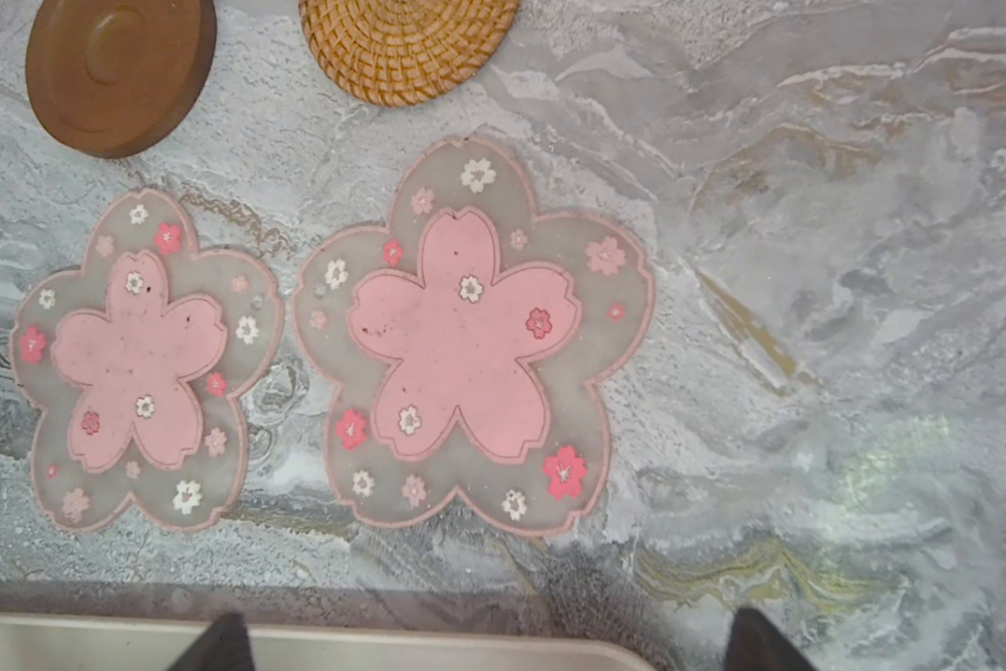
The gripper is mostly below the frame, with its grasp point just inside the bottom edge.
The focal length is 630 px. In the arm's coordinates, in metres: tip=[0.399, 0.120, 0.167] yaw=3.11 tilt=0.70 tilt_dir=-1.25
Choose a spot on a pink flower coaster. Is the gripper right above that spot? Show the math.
Pink flower coaster: at (474, 311)
Going straight down, the gripper lands at: (586, 508)
Error right in the picture ≈ -0.042 m
Error up in the picture ≈ 0.071 m
Picture right, in the arm's axes = (cos(yaw), sin(yaw)) = (cos(3.11), sin(3.11)) = (-1.000, 0.032)
Picture up, in the arm's axes = (-sin(yaw), cos(yaw)) = (-0.032, -1.000)
Move = error right · picture right + error up · picture up = -0.042 · (-1.000, 0.032) + 0.071 · (-0.032, -1.000) = (0.040, -0.072) m
Goal = tip + move = (0.399, 0.120) + (0.040, -0.072) = (0.439, 0.048) m
Distance to move = √(0.040² + (-0.072)²) = 0.082 m
Lined up (within 0.02 m)? 0.082 ≥ 0.02, so no
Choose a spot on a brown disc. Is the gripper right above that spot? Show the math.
Brown disc: at (120, 50)
Going straight down, the gripper lands at: (586, 508)
Error right in the picture ≈ -0.231 m
Error up in the picture ≈ 0.205 m
Picture right, in the arm's axes = (cos(yaw), sin(yaw)) = (cos(3.11), sin(3.11)) = (-1.000, 0.032)
Picture up, in the arm's axes = (-sin(yaw), cos(yaw)) = (-0.032, -1.000)
Move = error right · picture right + error up · picture up = -0.231 · (-1.000, 0.032) + 0.205 · (-0.032, -1.000) = (0.224, -0.212) m
Goal = tip + move = (0.399, 0.120) + (0.224, -0.212) = (0.623, -0.092) m
Distance to move = √(0.224² + (-0.212)²) = 0.308 m
Lined up (within 0.02 m)? 0.308 ≥ 0.02, so no
